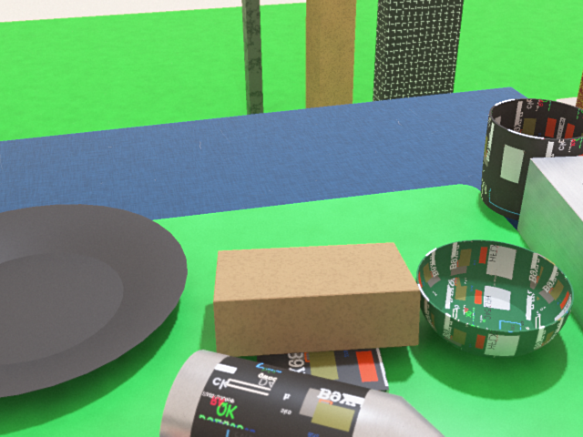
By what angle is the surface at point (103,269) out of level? Approx. 0°
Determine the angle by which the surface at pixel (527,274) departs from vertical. Approx. 20°
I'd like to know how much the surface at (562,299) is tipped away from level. Approx. 76°
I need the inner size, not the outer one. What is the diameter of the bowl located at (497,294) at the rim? Approx. 92 mm
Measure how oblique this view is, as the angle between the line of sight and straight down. Approx. 59°
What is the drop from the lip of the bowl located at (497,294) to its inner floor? Approx. 34 mm
